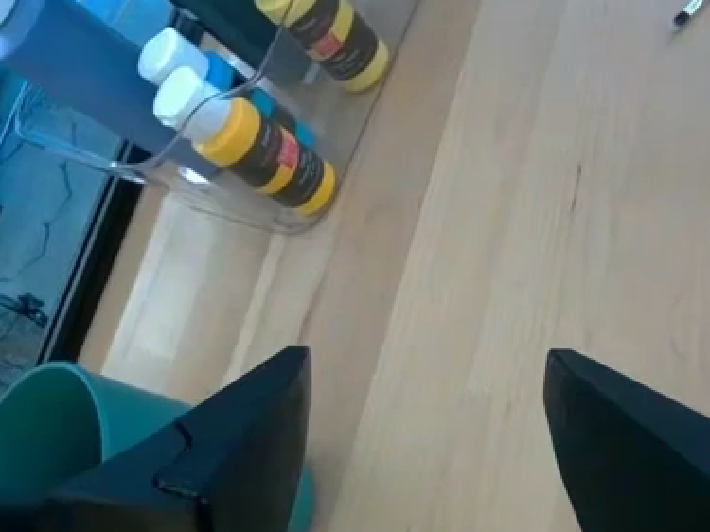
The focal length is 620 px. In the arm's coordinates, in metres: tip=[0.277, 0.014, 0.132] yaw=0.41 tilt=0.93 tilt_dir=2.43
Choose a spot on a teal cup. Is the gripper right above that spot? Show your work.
Teal cup: pixel (71, 415)
Going straight down, the gripper lands at: (598, 471)
Gap right in the image ≈ -0.169 m
Gap up in the image ≈ 0.020 m
Image right, in the arm's axes = (cos(yaw), sin(yaw)) = (cos(0.41), sin(0.41)) = (0.917, 0.399)
Image up, in the arm's axes = (-sin(yaw), cos(yaw)) = (-0.399, 0.917)
Move = gap right × image right + gap up × image up = -0.169 × (0.917, 0.399) + 0.020 × (-0.399, 0.917) = (-0.163, -0.049) m
New position = tip + move = (0.277, 0.014) + (-0.163, -0.049) = (0.114, -0.035) m
Length of the move = √((-0.163)² + (-0.049)²) = 0.170 m
Lined up (within 0.02 m)? 0.170 ≥ 0.02, so no
